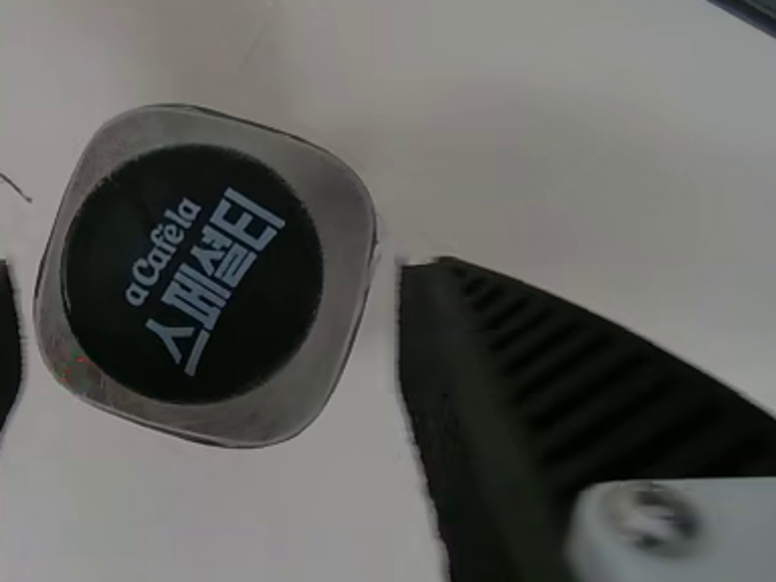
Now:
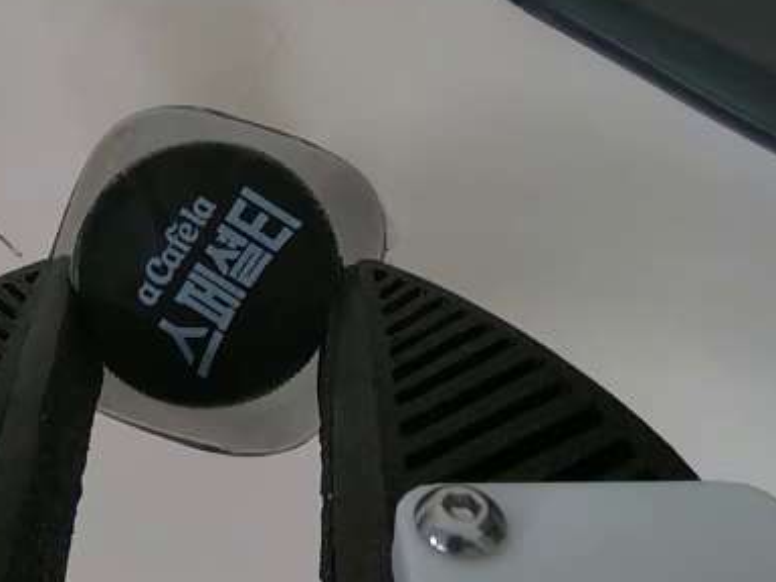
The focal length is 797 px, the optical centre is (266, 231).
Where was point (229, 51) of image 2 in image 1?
out of view
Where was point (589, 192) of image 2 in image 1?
[636, 120]
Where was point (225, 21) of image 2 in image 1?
out of view
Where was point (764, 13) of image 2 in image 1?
out of view
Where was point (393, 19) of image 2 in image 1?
out of view
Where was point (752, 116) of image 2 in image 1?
out of view
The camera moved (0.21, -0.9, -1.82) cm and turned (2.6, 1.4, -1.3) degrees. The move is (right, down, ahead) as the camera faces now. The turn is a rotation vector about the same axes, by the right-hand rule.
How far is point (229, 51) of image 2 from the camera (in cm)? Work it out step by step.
Same point in image 1: out of view, so can't triangulate
Depth ≈ 30.8 cm
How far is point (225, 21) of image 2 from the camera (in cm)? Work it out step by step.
Same point in image 1: out of view, so can't triangulate
Depth ≈ 30.9 cm
